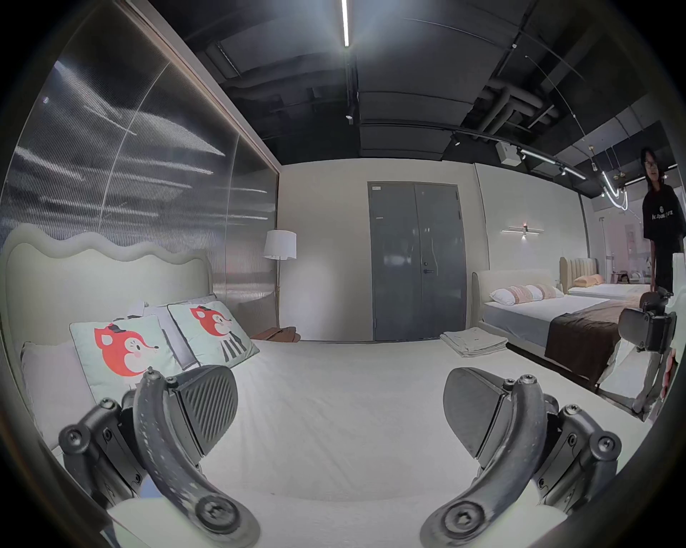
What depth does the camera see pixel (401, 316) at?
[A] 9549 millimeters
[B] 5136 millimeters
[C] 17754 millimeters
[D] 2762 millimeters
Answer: D
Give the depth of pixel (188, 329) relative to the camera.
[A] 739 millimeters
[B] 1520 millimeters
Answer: A
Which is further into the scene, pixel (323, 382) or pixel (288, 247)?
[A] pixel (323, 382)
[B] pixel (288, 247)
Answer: B
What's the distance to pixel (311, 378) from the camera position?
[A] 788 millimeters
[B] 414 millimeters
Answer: A
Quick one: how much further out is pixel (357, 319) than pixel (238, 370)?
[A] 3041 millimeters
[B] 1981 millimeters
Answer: B
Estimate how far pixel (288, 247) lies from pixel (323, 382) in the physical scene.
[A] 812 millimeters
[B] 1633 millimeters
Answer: B
